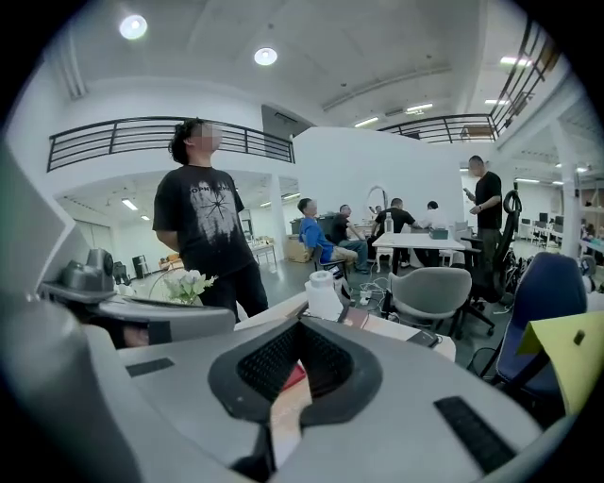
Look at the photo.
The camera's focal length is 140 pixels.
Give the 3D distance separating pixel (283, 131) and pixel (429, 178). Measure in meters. 4.136 m
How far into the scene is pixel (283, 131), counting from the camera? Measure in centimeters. 372.2 cm
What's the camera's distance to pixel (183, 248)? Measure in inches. 20.8 in
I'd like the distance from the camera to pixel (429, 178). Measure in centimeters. 201.2 cm
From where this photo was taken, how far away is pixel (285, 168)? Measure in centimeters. 352.9 cm
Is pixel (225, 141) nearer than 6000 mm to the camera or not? yes
